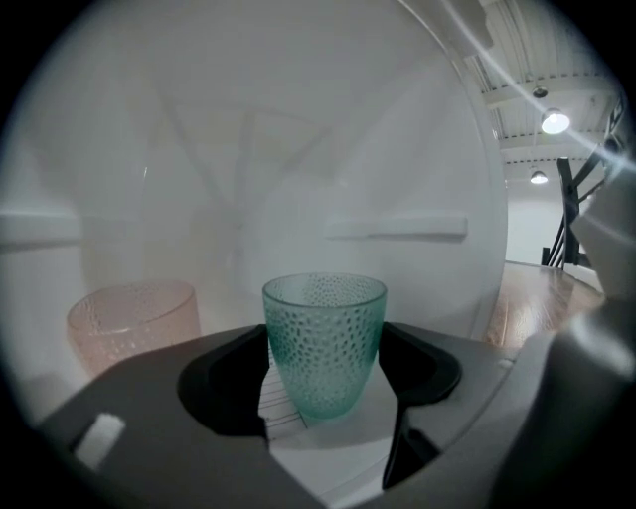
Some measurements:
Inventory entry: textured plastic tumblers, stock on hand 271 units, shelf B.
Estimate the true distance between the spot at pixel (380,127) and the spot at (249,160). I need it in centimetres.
approx. 13.2 centimeters
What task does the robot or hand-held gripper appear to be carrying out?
Picking up or placing a cup
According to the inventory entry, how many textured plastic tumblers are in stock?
There are 271 units in stock.
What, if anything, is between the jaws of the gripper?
A teal green translucent cup is between the jaws.
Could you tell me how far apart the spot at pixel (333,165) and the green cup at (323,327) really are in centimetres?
approx. 17.5 centimeters
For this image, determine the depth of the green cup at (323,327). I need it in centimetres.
approx. 5.9 centimeters
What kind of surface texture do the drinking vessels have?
A bumpy, pebbled dot texture
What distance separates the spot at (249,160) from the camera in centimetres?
approx. 13.2 centimeters
